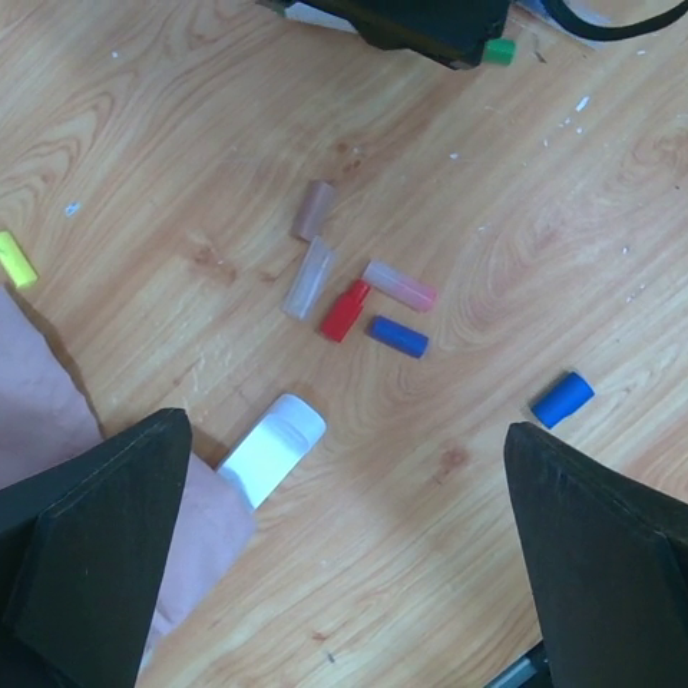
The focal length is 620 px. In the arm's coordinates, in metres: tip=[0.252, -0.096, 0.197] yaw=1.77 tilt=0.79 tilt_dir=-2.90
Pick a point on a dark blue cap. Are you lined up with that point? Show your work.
Dark blue cap: pixel (400, 337)
Where the gripper would land if lowered straight down: (362, 355)
Error right in the picture ~ 0.019 m
Error up in the picture ~ 0.010 m
Picture right, in the arm's axes = (cos(yaw), sin(yaw)) = (cos(1.77), sin(1.77)) = (-0.198, 0.980)
Picture up, in the arm's axes = (-sin(yaw), cos(yaw)) = (-0.980, -0.198)
Move = error right * picture right + error up * picture up = 0.019 * (-0.198, 0.980) + 0.010 * (-0.980, -0.198) = (-0.014, 0.017) m
New position = tip + move = (0.252, -0.096) + (-0.014, 0.017) = (0.238, -0.079) m
Distance to move = sqrt((-0.014)**2 + 0.017**2) = 0.022 m
Lined up (within 0.02 m)? 0.022 >= 0.02, so no
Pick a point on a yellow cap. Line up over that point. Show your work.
Yellow cap: pixel (3, 247)
Where the gripper would land if lowered straight down: (362, 355)
Error right in the picture ~ -0.190 m
Error up in the picture ~ 0.055 m
Picture right, in the arm's axes = (cos(yaw), sin(yaw)) = (cos(1.77), sin(1.77)) = (-0.198, 0.980)
Picture up, in the arm's axes = (-sin(yaw), cos(yaw)) = (-0.980, -0.198)
Move = error right * picture right + error up * picture up = -0.190 * (-0.198, 0.980) + 0.055 * (-0.980, -0.198) = (-0.016, -0.197) m
New position = tip + move = (0.252, -0.096) + (-0.016, -0.197) = (0.236, -0.293) m
Distance to move = sqrt((-0.016)**2 + (-0.197)**2) = 0.198 m
Lined up already (within 0.02 m)? 0.198 >= 0.02, so no
